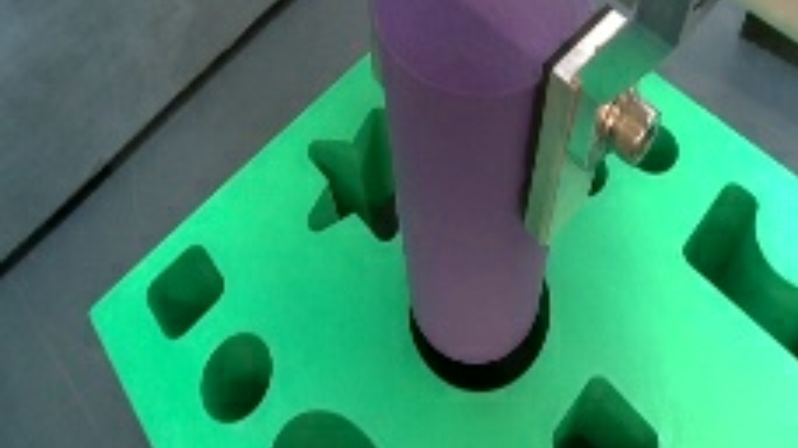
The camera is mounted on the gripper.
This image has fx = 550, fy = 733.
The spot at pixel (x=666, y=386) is 4.8 cm above the table.
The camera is 22.8 cm above the table.
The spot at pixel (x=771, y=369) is 4.8 cm above the table.
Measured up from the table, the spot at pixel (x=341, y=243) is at 4.8 cm.
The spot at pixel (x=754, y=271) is 3.9 cm above the table.
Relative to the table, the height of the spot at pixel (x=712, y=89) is 0.0 cm.
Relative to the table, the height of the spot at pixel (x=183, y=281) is 3.8 cm.
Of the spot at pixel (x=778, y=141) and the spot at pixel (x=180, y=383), the spot at pixel (x=180, y=383) is higher.
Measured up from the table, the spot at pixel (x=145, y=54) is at 2.4 cm.
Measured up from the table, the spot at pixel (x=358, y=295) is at 4.8 cm.
